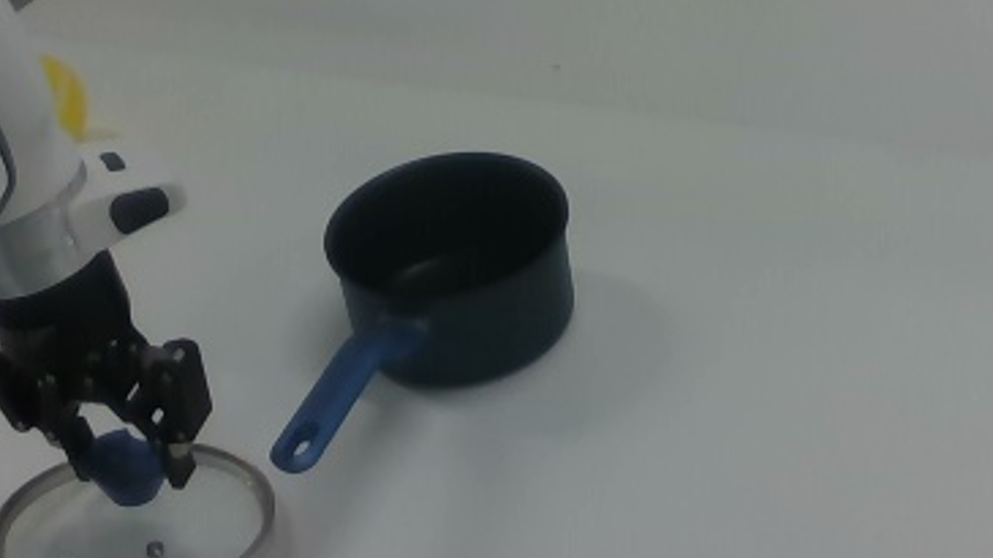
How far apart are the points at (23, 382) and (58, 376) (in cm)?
5.4
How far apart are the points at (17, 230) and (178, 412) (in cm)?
15.5
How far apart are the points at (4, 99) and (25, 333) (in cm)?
14.6
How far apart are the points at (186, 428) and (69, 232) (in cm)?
14.7
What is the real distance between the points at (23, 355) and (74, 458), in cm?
11.7
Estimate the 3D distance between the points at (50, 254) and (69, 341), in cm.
6.1
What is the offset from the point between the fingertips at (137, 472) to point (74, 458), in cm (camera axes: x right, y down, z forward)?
-3.6, -1.0, -1.0
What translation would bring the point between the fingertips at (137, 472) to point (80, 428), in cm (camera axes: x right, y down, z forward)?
-3.4, -2.7, -0.5
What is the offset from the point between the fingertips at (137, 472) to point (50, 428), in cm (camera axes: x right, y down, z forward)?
-4.7, -3.0, -2.4
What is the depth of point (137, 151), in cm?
92.0
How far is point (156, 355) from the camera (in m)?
0.937
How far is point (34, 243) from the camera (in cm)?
86.4
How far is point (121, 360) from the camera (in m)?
0.934
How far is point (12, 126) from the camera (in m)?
0.832
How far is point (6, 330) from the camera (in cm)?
90.6
